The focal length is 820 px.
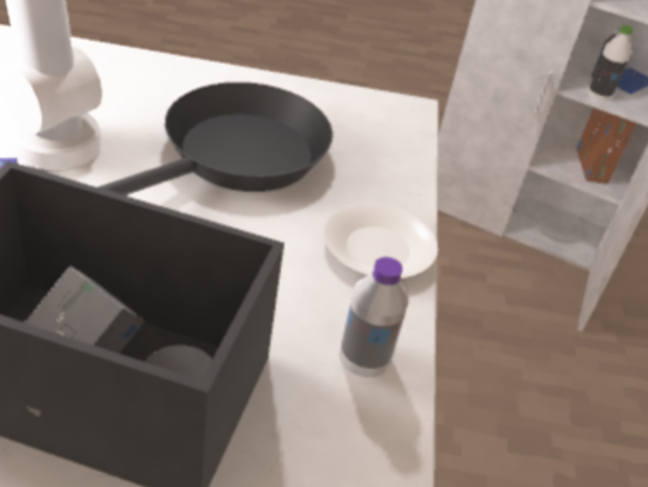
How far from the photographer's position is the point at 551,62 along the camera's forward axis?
219.8 cm

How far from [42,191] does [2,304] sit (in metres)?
0.145

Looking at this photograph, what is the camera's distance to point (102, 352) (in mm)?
664

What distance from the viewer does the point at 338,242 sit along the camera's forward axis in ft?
3.472

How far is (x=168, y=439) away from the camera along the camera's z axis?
705 millimetres

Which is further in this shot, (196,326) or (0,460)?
(196,326)

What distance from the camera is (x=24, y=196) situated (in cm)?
84.8

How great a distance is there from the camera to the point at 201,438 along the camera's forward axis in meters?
0.690

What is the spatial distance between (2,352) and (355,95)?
0.816 meters

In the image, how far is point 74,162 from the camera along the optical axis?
110.5 cm

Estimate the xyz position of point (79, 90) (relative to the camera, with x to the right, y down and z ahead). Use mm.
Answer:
(-318, -199, 1068)

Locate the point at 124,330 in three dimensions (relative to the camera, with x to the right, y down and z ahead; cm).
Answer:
(-19.4, 8.4, 79.3)

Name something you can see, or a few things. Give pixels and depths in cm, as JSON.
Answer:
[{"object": "pan", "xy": [239, 139], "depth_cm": 121.4}, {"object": "plate", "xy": [379, 237], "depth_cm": 108.8}, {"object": "bottle", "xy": [374, 319], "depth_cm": 84.9}]

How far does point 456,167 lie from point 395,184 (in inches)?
53.33

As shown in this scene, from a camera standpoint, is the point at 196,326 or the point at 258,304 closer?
the point at 258,304

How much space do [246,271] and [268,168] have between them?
1.211 feet

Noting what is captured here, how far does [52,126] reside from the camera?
3.534 ft
